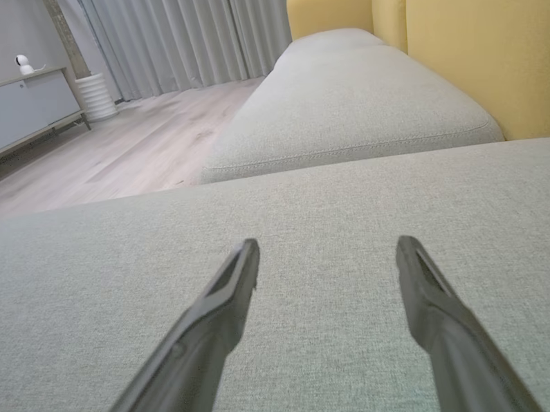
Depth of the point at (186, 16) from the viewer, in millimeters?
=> Close to 3500 mm.
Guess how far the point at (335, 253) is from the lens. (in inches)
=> 9.8 in or so.
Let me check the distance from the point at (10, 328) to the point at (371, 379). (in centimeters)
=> About 26.3 cm apart.
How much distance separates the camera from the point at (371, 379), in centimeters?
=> Its depth is about 16.3 cm.
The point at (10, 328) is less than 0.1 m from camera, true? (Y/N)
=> N
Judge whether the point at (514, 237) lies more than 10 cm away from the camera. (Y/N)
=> Y
